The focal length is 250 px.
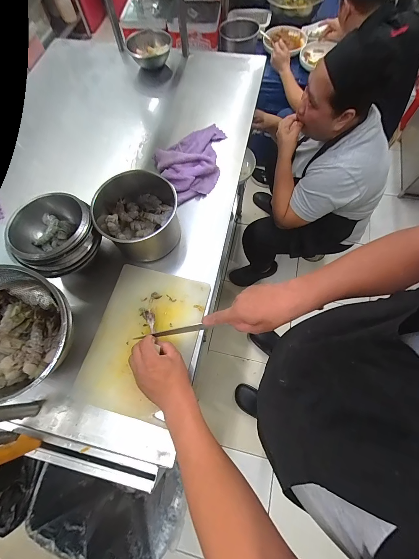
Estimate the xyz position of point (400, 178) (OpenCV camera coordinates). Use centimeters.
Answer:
(117.4, -62.0, 154.5)

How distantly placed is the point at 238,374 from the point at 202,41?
5.110 feet

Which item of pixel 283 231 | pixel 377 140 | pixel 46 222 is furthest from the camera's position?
pixel 283 231

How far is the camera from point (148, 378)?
0.423 metres

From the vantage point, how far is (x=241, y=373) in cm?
125.2

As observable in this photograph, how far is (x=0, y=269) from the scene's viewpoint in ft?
1.448

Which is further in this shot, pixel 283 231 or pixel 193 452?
pixel 283 231

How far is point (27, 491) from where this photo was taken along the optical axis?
72.0 centimetres

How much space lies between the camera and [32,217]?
509 millimetres

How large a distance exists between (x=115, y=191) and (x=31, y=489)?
876mm

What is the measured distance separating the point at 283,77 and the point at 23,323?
1.430 m

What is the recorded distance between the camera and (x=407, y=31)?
926mm

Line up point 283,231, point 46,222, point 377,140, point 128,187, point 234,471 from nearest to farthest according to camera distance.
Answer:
point 234,471
point 46,222
point 128,187
point 377,140
point 283,231

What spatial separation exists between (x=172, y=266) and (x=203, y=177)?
0.838 ft

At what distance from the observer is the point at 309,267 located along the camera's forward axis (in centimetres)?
141.1

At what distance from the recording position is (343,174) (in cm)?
76.6

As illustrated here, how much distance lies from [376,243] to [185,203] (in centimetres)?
43.2

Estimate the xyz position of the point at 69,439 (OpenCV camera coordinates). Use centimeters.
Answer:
(-26.2, 29.7, 46.9)

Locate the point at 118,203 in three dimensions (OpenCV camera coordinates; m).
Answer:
(-0.209, -0.175, 0.578)

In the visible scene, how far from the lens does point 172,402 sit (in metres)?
0.402

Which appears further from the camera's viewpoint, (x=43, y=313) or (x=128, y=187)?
(x=128, y=187)

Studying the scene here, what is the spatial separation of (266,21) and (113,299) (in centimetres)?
158.1

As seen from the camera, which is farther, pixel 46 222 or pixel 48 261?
pixel 46 222
